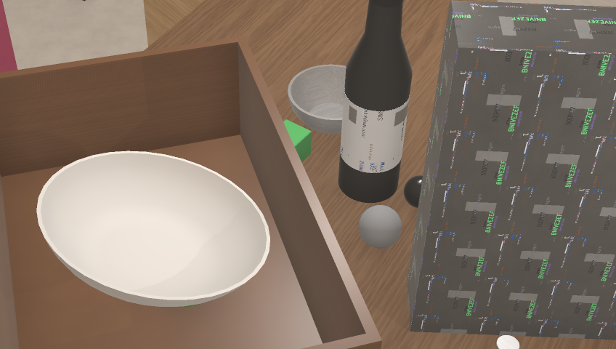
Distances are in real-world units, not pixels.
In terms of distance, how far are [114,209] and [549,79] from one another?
1.213ft

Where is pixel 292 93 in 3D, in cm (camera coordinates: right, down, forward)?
(-1.6, -8.6, 99.2)

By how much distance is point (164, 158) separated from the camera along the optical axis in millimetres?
804

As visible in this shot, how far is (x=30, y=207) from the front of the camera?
35.27 inches

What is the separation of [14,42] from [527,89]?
2.220m

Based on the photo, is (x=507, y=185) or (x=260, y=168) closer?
(x=507, y=185)

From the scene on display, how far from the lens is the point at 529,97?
63.0 centimetres

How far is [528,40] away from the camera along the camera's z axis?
24.13 inches

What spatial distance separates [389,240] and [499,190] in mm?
184

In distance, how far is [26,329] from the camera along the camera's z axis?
0.790 m

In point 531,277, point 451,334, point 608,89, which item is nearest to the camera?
point 608,89

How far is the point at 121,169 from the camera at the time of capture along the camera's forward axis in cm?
79.2

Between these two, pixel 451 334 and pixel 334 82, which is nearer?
pixel 451 334

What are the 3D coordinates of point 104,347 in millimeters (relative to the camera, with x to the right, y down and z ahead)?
(-168, 144, 779)

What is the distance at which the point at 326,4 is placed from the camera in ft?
3.859

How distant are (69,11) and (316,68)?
188.2cm

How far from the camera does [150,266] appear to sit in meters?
0.741
